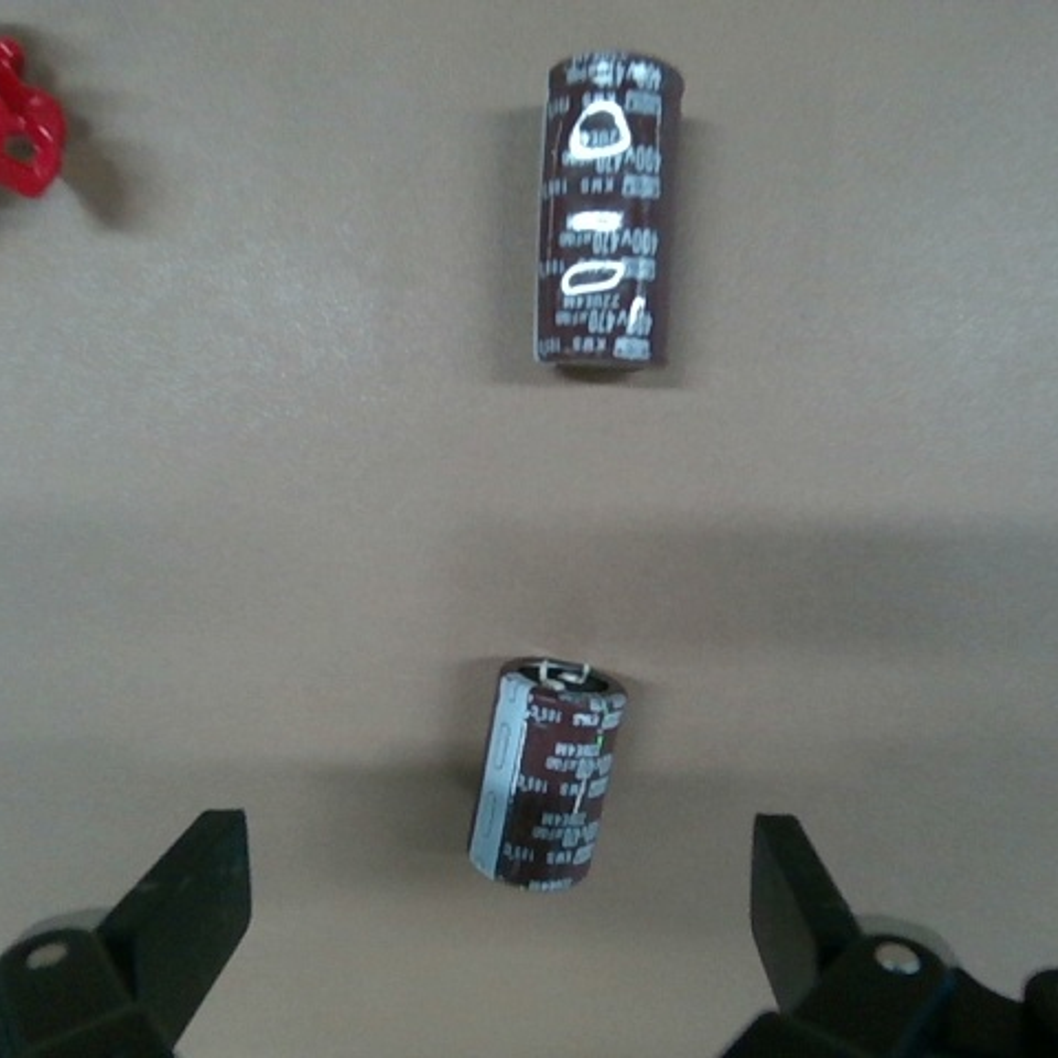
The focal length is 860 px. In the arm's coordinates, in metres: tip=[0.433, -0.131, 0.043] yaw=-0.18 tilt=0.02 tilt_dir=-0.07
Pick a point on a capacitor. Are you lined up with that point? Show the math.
Capacitor: pixel (558, 710)
Spot straight below the gripper: (504, 810)
Offset right in the image: about 0.012 m
Offset up in the image: about 0.023 m
Image right, in the arm's axes = (cos(yaw), sin(yaw)) = (cos(-0.18), sin(-0.18)) = (0.984, -0.179)
Image up, in the arm's axes = (-sin(yaw), cos(yaw)) = (0.179, 0.984)
Move = offset right * image right + offset up * image up = 0.012 * (0.984, -0.179) + 0.023 * (0.179, 0.984) = (0.016, 0.020) m
Target = tip + move = (0.433, -0.131) + (0.016, 0.020) = (0.449, -0.111) m
Distance to move = sqrt(0.016^2 + 0.020^2) = 0.026 m
Lined up (within 0.02 m)? 0.026 >= 0.02, so no
